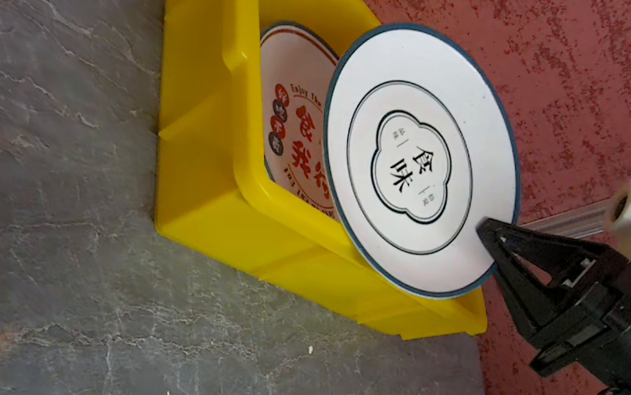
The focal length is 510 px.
**Question:** Looking at this photo, what's the depth of the spot at (346,159) (meters)?
**Answer:** 0.354

**Question:** What is the Euclidean distance between the spot at (307,126) and the spot at (346,159) (meters)?
**Answer:** 0.112

**Question:** How far is the spot at (315,329) from where the picture was taken (meters)?
**Answer:** 0.456

**Question:** Tell me the distance between the camera and the spot at (265,338). In meters, please.
**Answer:** 0.388

